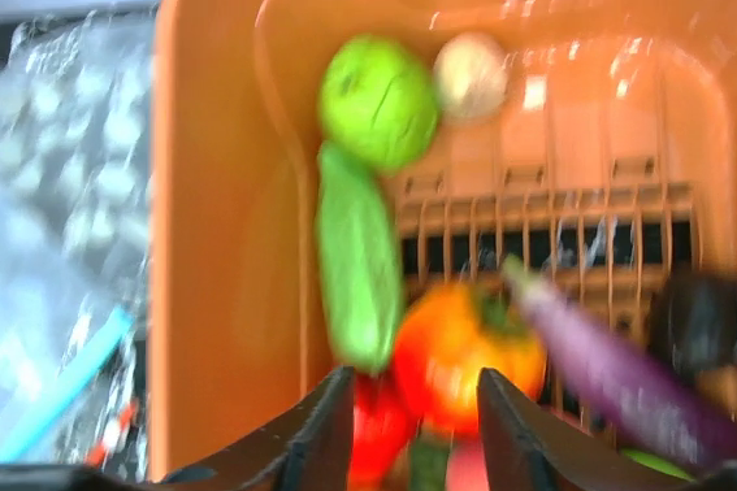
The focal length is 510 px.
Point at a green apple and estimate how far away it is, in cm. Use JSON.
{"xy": [377, 100], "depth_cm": 26.6}
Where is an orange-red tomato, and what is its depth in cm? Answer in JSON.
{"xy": [462, 353], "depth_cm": 24.2}
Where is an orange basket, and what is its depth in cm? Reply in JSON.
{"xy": [221, 256], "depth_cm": 22.8}
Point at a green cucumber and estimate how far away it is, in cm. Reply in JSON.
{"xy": [358, 269], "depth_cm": 28.4}
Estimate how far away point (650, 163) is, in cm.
29.2
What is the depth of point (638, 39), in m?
0.288
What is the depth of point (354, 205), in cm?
29.0
